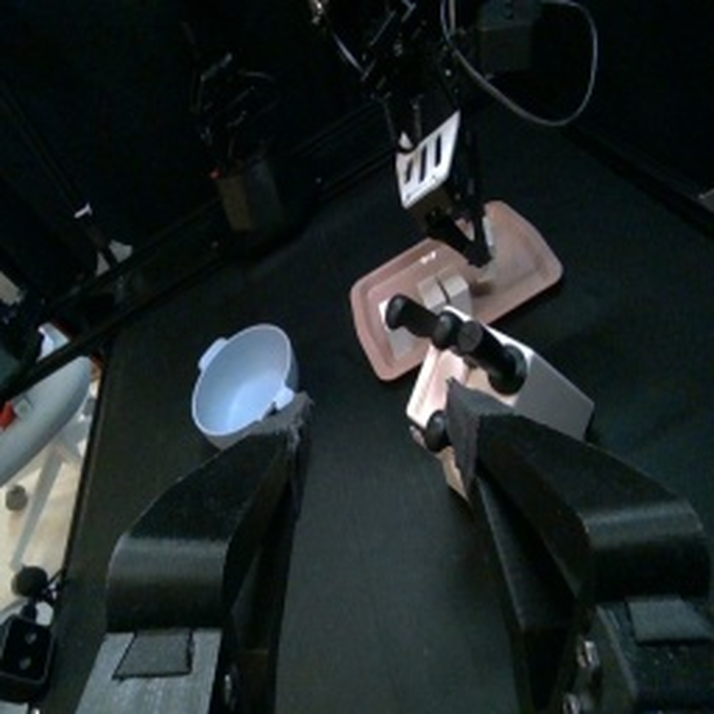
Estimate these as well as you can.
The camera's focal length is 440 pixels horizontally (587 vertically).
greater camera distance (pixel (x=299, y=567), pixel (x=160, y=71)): Pixel (x=160, y=71).
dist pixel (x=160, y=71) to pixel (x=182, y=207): 18.7 cm.
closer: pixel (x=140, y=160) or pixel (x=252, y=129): Pixel (x=252, y=129).
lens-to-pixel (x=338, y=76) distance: 81.7 cm.
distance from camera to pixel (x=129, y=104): 77.1 cm.
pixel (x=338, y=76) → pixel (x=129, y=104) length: 37.7 cm.
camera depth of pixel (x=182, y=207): 86.6 cm.
